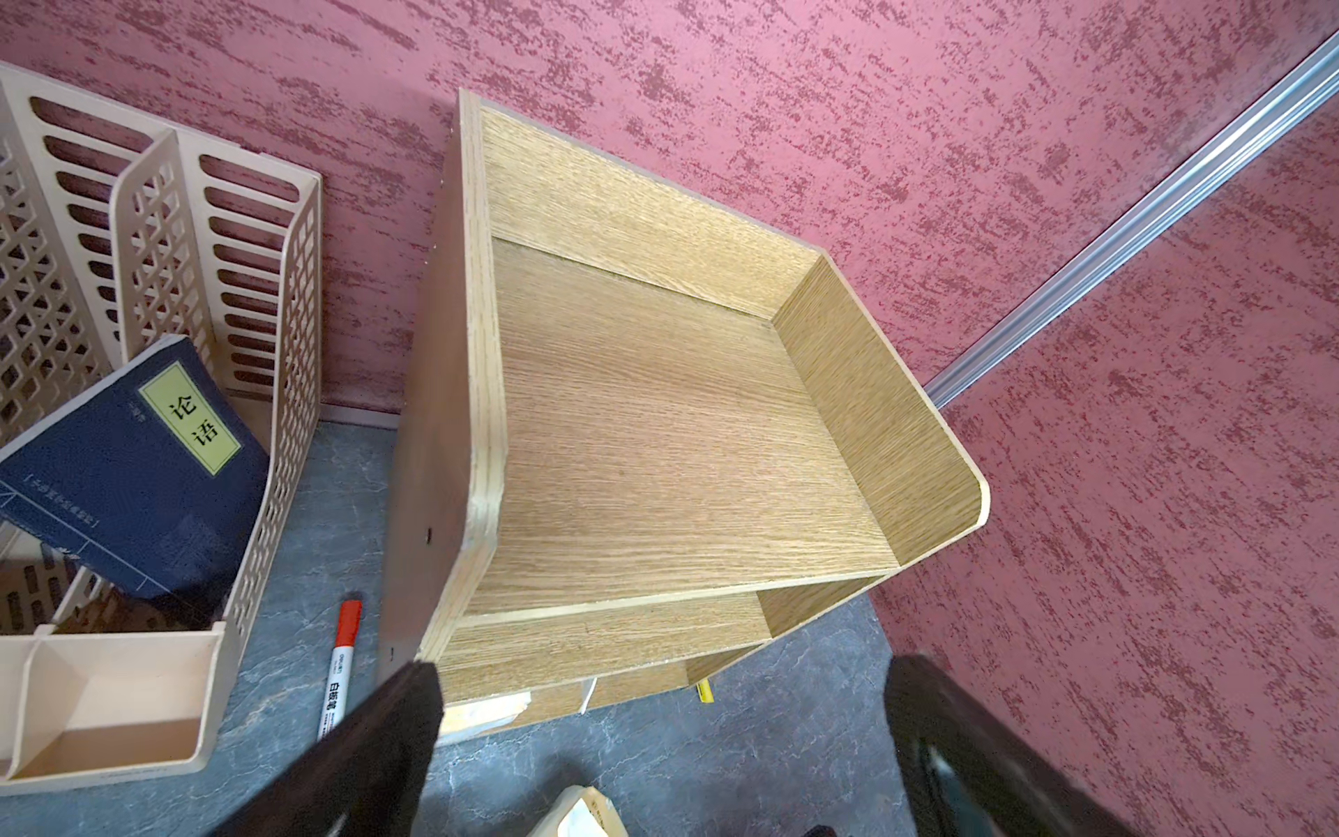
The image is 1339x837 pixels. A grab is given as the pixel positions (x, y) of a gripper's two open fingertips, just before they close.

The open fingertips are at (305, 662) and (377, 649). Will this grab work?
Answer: Yes

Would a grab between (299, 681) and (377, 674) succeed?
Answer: Yes

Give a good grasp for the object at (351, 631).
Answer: [[315, 663], [368, 659]]

